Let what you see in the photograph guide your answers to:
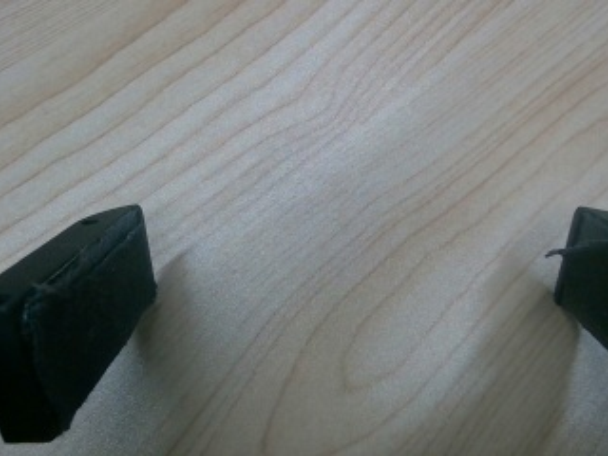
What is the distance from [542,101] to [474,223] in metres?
0.047

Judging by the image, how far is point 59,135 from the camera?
4.65 inches

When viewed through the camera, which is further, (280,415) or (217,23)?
(217,23)

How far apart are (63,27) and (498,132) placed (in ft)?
0.449

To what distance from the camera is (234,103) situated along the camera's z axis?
12.1cm

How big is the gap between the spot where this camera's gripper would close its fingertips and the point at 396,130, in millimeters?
38

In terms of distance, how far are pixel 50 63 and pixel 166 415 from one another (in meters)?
0.107

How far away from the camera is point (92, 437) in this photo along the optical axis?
0.097 meters

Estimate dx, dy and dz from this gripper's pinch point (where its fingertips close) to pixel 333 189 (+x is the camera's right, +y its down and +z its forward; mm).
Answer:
(-7, -17, 2)

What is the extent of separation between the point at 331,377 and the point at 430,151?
0.223 ft

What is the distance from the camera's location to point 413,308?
0.344ft

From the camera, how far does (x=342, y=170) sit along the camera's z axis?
116mm

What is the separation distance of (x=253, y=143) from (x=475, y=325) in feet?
0.255

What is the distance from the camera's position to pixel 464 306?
0.344 feet

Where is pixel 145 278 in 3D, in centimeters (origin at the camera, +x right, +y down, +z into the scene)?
(-3.2, 1.0, 8.6)

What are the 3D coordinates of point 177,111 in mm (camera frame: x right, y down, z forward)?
(-37, -34, 121)

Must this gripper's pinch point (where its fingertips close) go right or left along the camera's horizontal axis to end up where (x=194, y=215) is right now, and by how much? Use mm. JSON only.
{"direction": "left", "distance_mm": 45}

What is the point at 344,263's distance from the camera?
10.9 cm

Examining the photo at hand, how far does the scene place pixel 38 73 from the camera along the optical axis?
0.125 m

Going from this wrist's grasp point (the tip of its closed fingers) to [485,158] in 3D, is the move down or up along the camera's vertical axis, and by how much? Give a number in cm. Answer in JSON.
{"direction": "up", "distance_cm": 2.7}

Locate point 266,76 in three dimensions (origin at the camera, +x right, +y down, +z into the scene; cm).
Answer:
(-1.1, -4.5, 12.4)

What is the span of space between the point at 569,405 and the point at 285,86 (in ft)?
0.374

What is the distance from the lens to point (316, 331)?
0.343ft
